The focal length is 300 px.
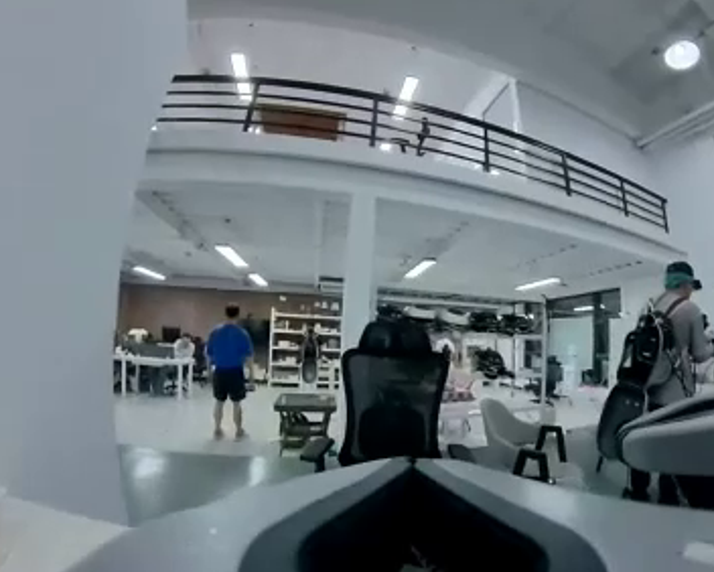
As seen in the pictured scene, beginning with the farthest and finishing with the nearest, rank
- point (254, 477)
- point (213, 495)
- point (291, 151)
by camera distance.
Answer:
point (291, 151) → point (254, 477) → point (213, 495)

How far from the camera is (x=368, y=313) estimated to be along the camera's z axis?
2575mm

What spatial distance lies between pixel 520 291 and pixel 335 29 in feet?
16.363

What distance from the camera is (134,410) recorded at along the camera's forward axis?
361.1 centimetres

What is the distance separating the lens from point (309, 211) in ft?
11.183

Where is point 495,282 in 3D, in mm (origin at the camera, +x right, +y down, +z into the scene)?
(2305, -75, 4764)

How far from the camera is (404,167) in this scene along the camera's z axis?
2.826m

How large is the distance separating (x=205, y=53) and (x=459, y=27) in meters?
3.506

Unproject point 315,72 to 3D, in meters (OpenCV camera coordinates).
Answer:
(-0.701, -3.167, 4.143)

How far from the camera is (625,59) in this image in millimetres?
2938

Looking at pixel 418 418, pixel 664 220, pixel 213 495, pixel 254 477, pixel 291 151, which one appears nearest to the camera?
pixel 418 418

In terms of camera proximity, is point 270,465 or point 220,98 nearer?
point 270,465

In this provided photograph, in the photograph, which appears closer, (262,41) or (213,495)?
(213,495)

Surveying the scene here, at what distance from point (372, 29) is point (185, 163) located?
268.0 centimetres

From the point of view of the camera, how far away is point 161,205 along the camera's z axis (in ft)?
10.523

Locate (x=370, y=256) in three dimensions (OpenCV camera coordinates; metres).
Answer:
(0.111, -0.259, 2.680)

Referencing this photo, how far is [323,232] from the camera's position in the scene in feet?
13.011

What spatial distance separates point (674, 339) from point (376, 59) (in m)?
4.713

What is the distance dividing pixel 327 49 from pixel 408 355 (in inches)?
173.40

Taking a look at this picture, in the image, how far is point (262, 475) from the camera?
2298mm

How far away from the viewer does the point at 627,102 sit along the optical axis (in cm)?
352.4

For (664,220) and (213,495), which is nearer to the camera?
(213,495)

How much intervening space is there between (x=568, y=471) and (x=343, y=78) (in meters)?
5.228
